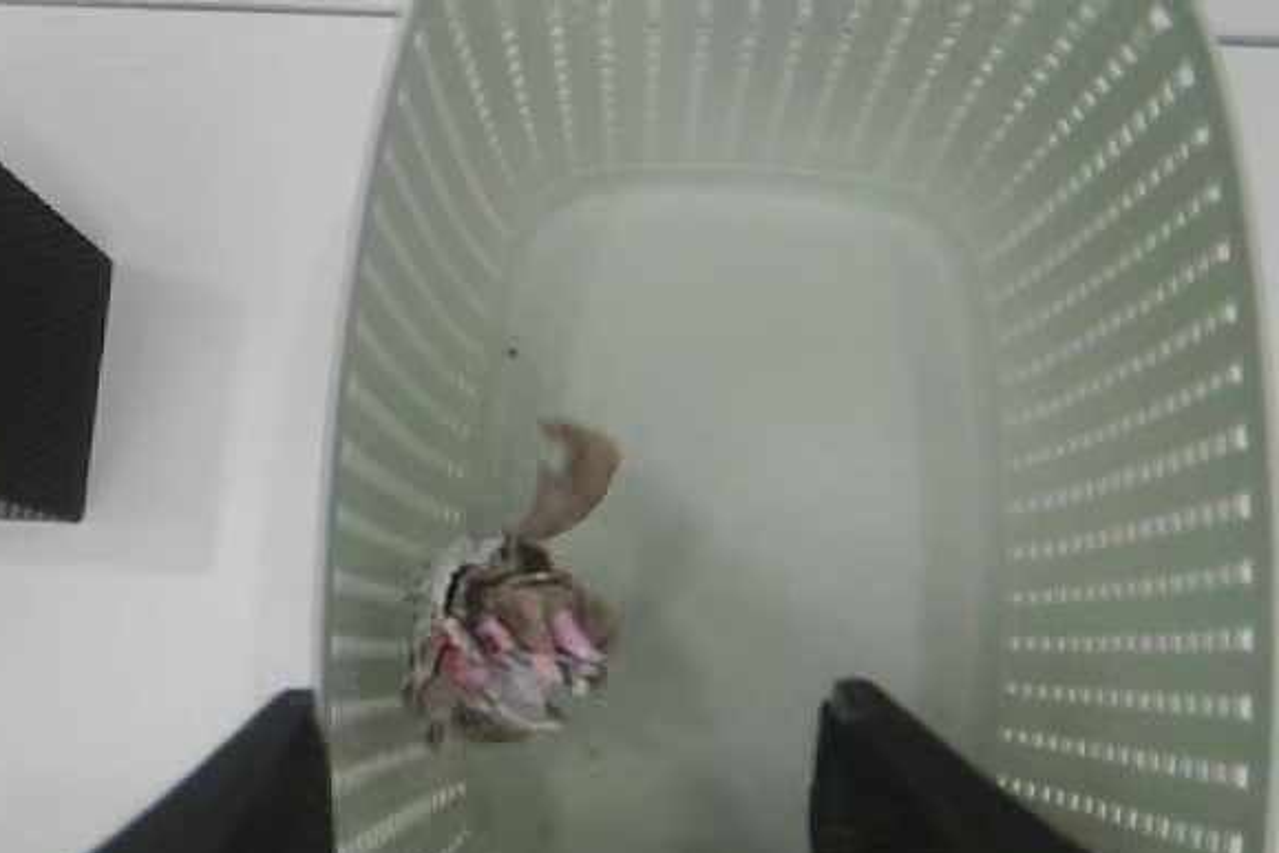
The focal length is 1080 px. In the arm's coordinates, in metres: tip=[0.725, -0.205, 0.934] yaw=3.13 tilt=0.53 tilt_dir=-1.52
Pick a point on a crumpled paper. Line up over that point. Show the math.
Crumpled paper: pixel (506, 644)
Going straight down, the gripper lands at: (578, 654)
Gap right in the image ≈ -0.015 m
Gap up in the image ≈ 0.004 m
Image right, in the arm's axes = (cos(yaw), sin(yaw)) = (cos(3.13), sin(3.13)) = (-1.000, 0.012)
Image up, in the arm's axes = (-sin(yaw), cos(yaw)) = (-0.012, -1.000)
Move = gap right × image right + gap up × image up = -0.015 × (-1.000, 0.012) + 0.004 × (-0.012, -1.000) = (0.015, -0.004) m
New position = tip + move = (0.725, -0.205) + (0.015, -0.004) = (0.740, -0.209) m
Distance to move = √(0.015² + (-0.004)²) = 0.016 m
Already lined up (within 0.02 m)? 0.016 < 0.02, so yes
